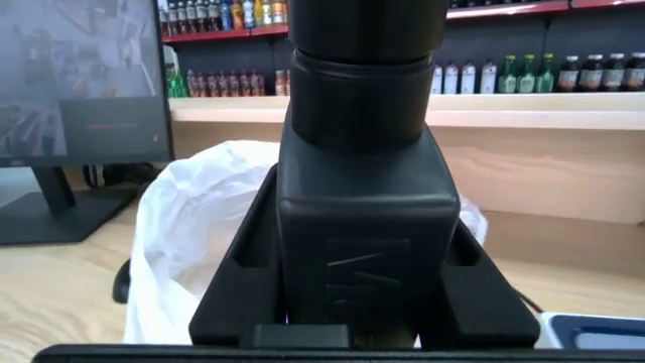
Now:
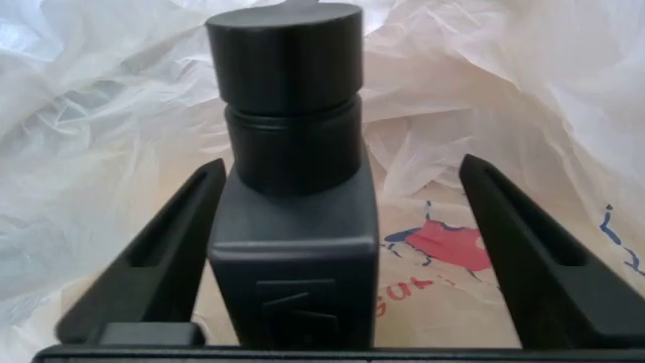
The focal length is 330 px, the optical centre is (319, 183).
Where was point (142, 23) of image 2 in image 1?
[222, 175]
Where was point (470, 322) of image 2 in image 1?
hidden
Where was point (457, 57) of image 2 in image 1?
hidden
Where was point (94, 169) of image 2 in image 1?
[197, 224]
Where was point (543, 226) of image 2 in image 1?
on the gripper
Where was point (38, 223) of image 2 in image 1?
[184, 241]
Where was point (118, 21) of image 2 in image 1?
[215, 175]
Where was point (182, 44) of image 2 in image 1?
[233, 180]
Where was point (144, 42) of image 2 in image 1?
[221, 180]
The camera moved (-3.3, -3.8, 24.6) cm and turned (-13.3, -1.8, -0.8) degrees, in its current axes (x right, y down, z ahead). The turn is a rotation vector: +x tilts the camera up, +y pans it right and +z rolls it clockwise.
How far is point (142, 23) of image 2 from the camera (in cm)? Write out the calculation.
In image 1: (222, 175)
Lens distortion: small
With the camera's turn undone = (222, 175) rotated by (13.3, 1.8, 0.8) degrees = (231, 96)
Disparity in x = 231 - 142 = 89 px
Pixels from centre = 231 - 319 = -88 px
Depth = (focal length * move right - pixels from centre * move ahead) / disparity = (330 * (-3.3) - (-88) * 24.6) / 89 = (-1089 - (-2164.8)) / 89 = 1075.8 / 89 = 12.1 cm
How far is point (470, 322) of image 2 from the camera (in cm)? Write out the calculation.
In image 1: hidden, so can't triangulate
Depth by eye: about 14.8 cm
